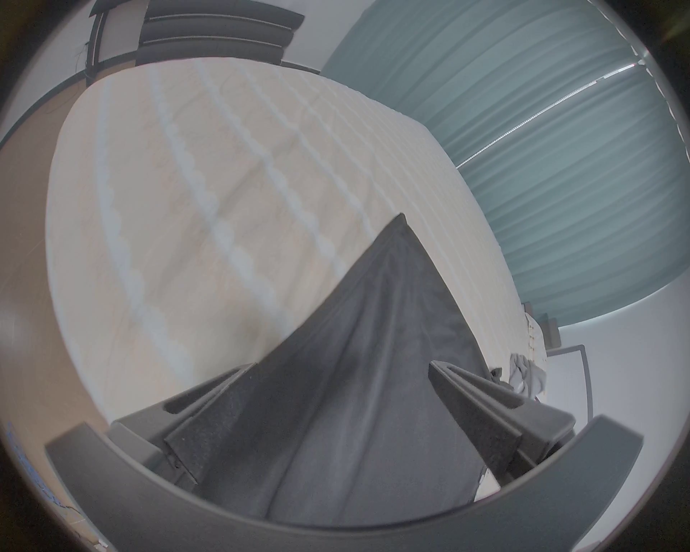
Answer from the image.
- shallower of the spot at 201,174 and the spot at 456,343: The spot at 201,174
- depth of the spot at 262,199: 15.3 centimeters
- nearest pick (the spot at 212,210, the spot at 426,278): The spot at 212,210
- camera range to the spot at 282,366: 11.9 centimeters
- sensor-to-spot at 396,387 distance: 16.8 centimeters
